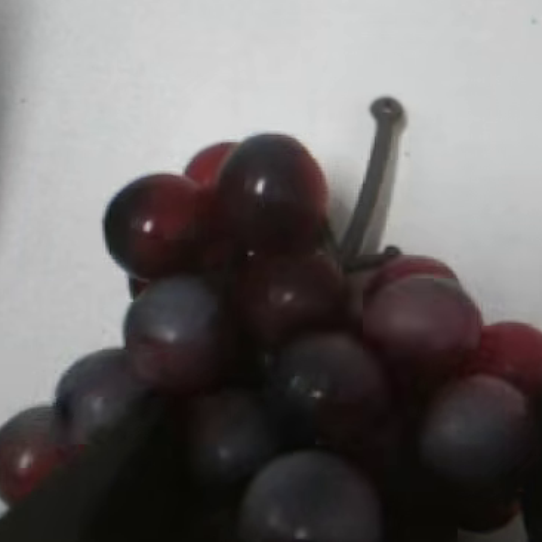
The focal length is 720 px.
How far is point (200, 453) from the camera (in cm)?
10.7
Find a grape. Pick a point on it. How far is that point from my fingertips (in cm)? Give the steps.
Where the fingertips would meet: pixel (359, 451), depth ≈ 12.1 cm
Grape: pixel (308, 499), depth ≈ 9.5 cm
Forward = object depth − fingertip depth = 9.5 − 12.1 = -2.6 cm
Right of the fingertips ≈ -0.6 cm
Down from the fingertips ≈ 0.1 cm
Distance = √(forward² + right² + down²) = √((-2.6)² + (-0.6)² + 0.1²) = 2.7 cm
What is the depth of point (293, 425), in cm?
10.7
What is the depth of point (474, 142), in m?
0.14
